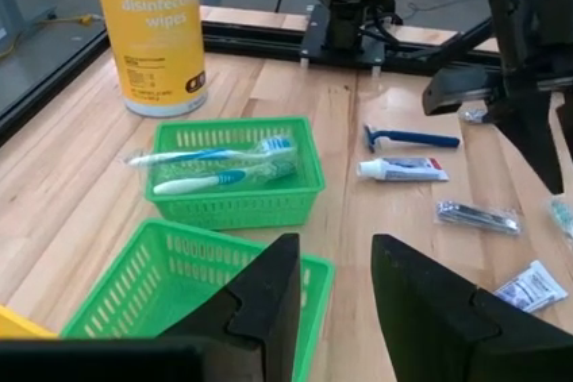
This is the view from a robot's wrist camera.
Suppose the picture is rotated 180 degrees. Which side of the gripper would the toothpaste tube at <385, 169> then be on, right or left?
left
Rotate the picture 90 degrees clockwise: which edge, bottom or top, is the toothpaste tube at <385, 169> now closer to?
bottom
